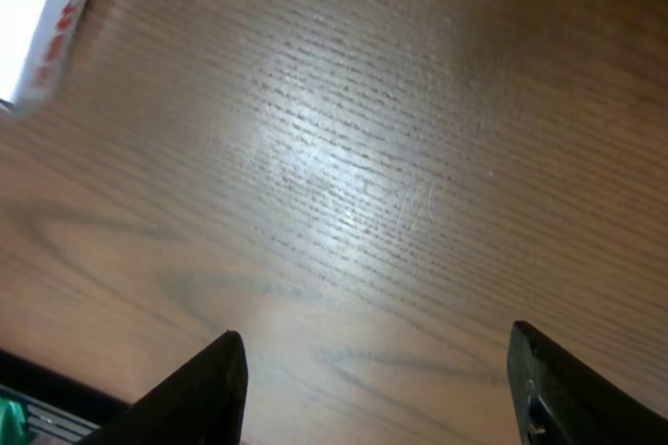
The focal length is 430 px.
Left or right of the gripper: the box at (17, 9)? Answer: It's left for the box at (17, 9).
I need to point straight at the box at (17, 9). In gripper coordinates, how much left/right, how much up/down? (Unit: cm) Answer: It's 12.0 cm to the left and 7.3 cm up in the gripper's frame.
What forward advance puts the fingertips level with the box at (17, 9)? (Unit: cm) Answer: 8.7 cm ahead.
